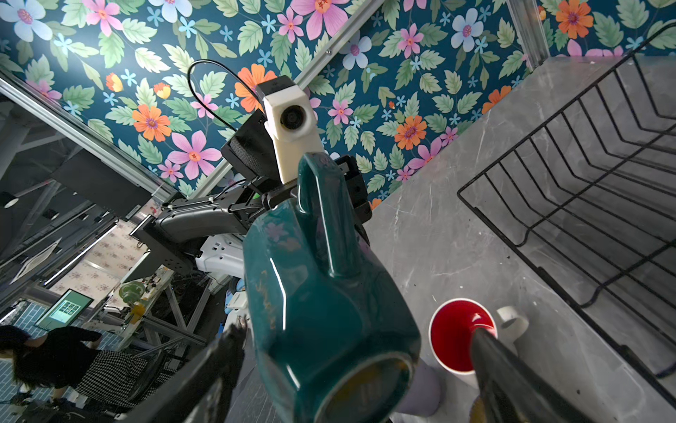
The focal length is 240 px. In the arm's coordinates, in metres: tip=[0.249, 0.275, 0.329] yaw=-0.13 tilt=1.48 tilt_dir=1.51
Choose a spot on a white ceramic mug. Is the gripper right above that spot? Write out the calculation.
White ceramic mug: at (461, 314)
Going straight down, the gripper lands at: (351, 339)
Error right in the picture: about -0.009 m, ignoring height (the point only appears right of the landing spot because of the viewpoint)
Error up in the picture: about 0.145 m
Picture right, in the arm's axes = (cos(yaw), sin(yaw)) = (cos(-0.13), sin(-0.13)) = (0.992, -0.130)
Picture up, in the arm's axes = (-sin(yaw), cos(yaw)) = (0.130, 0.992)
Move = error right * picture right + error up * picture up = -0.009 * (0.992, -0.130) + 0.145 * (0.130, 0.992) = (0.010, 0.145) m
Goal = tip + move = (0.249, 0.275) + (0.010, 0.145) = (0.259, 0.420) m
Length of the move = sqrt(0.010^2 + 0.145^2) = 0.145 m
Lined up (within 0.02 m)? 0.145 >= 0.02, so no
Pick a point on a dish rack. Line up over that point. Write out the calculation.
Dish rack: at (574, 197)
Going straight down, the gripper lands at: (351, 339)
Error right in the picture: about 0.211 m
Error up in the picture: about 0.261 m
Picture right, in the arm's axes = (cos(yaw), sin(yaw)) = (cos(-0.13), sin(-0.13)) = (0.992, -0.130)
Picture up, in the arm's axes = (-sin(yaw), cos(yaw)) = (0.130, 0.992)
Move = error right * picture right + error up * picture up = 0.211 * (0.992, -0.130) + 0.261 * (0.130, 0.992) = (0.243, 0.231) m
Goal = tip + move = (0.249, 0.275) + (0.243, 0.231) = (0.492, 0.506) m
Length of the move = sqrt(0.243^2 + 0.231^2) = 0.335 m
Lined up before the move (within 0.02 m)? 0.335 >= 0.02, so no
